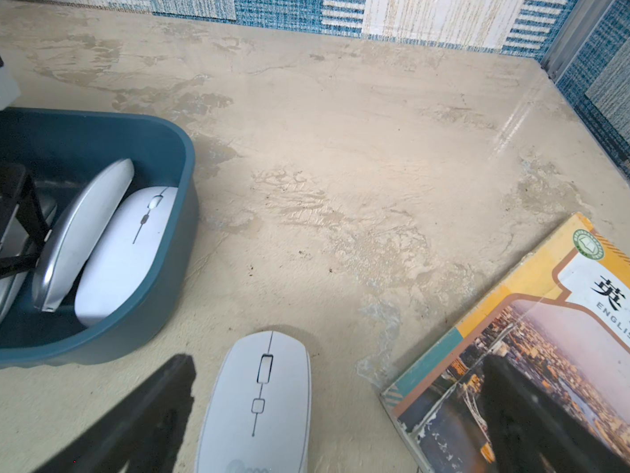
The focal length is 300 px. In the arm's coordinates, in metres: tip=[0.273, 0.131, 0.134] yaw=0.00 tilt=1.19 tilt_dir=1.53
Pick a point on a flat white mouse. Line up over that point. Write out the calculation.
Flat white mouse: at (257, 401)
Spot straight below the gripper: (320, 429)
Error right in the picture ≈ -0.037 m
Error up in the picture ≈ 0.009 m
Picture right, in the arm's axes = (cos(yaw), sin(yaw)) = (cos(0.00), sin(0.00)) = (1.000, 0.000)
Picture up, in the arm's axes = (-sin(yaw), cos(yaw)) = (0.000, 1.000)
Move = error right × picture right + error up × picture up = -0.037 × (1.000, 0.000) + 0.009 × (0.000, 1.000) = (-0.037, 0.009) m
Target = tip + move = (0.273, 0.131) + (-0.037, 0.009) = (0.236, 0.140) m
Length of the move = √((-0.037)² + 0.009²) = 0.038 m
Lined up already (within 0.02 m)? 0.038 ≥ 0.02, so no
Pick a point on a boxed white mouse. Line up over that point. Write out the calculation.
Boxed white mouse: at (124, 254)
Spot straight below the gripper: (320, 429)
Error right in the picture ≈ -0.141 m
Error up in the picture ≈ 0.086 m
Picture right, in the arm's axes = (cos(yaw), sin(yaw)) = (cos(0.00), sin(0.00)) = (1.000, 0.000)
Picture up, in the arm's axes = (-sin(yaw), cos(yaw)) = (0.000, 1.000)
Move = error right × picture right + error up × picture up = -0.141 × (1.000, 0.000) + 0.086 × (0.000, 1.000) = (-0.141, 0.086) m
Target = tip + move = (0.273, 0.131) + (-0.141, 0.086) = (0.132, 0.217) m
Length of the move = √((-0.141)² + 0.086²) = 0.165 m
Lined up already (within 0.02 m)? 0.165 ≥ 0.02, so no
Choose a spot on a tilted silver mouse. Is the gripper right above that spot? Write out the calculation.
Tilted silver mouse: at (78, 235)
Spot straight below the gripper: (320, 429)
Error right in the picture ≈ -0.167 m
Error up in the picture ≈ 0.090 m
Picture right, in the arm's axes = (cos(yaw), sin(yaw)) = (cos(0.00), sin(0.00)) = (1.000, 0.000)
Picture up, in the arm's axes = (-sin(yaw), cos(yaw)) = (0.000, 1.000)
Move = error right × picture right + error up × picture up = -0.167 × (1.000, 0.000) + 0.090 × (0.000, 1.000) = (-0.167, 0.090) m
Target = tip + move = (0.273, 0.131) + (-0.167, 0.090) = (0.106, 0.221) m
Length of the move = √((-0.167)² + 0.090²) = 0.190 m
Lined up (within 0.02 m)? 0.190 ≥ 0.02, so no
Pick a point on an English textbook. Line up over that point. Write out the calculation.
English textbook: at (608, 355)
Spot straight below the gripper: (320, 429)
Error right in the picture ≈ 0.210 m
Error up in the picture ≈ 0.045 m
Picture right, in the arm's axes = (cos(yaw), sin(yaw)) = (cos(0.00), sin(0.00)) = (1.000, 0.000)
Picture up, in the arm's axes = (-sin(yaw), cos(yaw)) = (0.000, 1.000)
Move = error right × picture right + error up × picture up = 0.210 × (1.000, 0.000) + 0.045 × (0.000, 1.000) = (0.210, 0.045) m
Target = tip + move = (0.273, 0.131) + (0.210, 0.045) = (0.483, 0.176) m
Length of the move = √(0.210² + 0.045²) = 0.215 m
Lined up already (within 0.02 m)? 0.215 ≥ 0.02, so no
